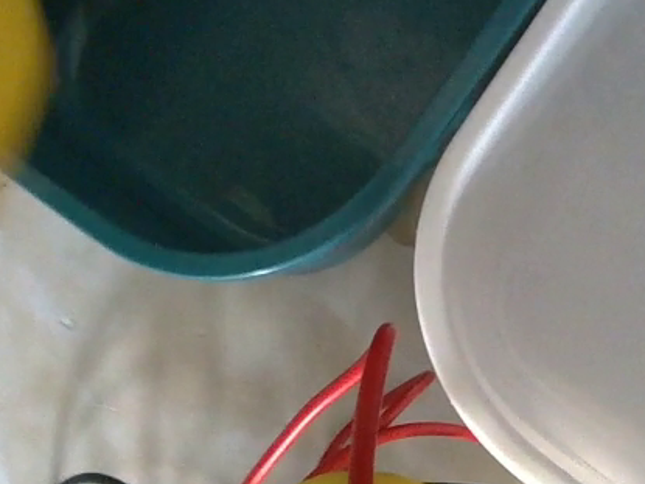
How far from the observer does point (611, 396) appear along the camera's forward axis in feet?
0.546

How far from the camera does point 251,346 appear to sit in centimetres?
19.3

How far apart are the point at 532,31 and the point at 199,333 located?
5.16 inches

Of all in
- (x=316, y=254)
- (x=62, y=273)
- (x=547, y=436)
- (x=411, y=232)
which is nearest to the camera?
(x=316, y=254)

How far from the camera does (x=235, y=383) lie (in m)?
0.191

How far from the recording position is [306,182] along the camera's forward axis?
0.196m

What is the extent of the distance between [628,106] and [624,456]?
0.331 ft

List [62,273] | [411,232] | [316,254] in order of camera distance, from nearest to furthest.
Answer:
1. [316,254]
2. [411,232]
3. [62,273]

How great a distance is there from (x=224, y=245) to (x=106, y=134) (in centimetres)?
6.2

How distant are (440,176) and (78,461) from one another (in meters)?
0.151

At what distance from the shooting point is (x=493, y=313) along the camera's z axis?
17.9cm

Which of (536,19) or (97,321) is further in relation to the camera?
(97,321)

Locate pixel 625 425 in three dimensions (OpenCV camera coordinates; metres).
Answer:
(0.085, 0.051, 0.164)

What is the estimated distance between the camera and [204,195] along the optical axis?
0.204 metres

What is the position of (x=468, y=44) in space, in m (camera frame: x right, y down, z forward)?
(0.046, -0.062, 0.193)

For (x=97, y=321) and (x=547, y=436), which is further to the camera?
(x=97, y=321)

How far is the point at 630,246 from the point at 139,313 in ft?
0.504

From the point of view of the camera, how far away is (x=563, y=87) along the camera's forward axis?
17.7cm

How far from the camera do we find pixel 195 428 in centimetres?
19.1

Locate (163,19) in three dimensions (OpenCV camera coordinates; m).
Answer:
(-0.056, -0.078, 0.222)

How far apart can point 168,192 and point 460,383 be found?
0.414ft

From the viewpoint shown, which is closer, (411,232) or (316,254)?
(316,254)

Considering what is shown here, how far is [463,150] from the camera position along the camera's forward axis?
4.88 inches
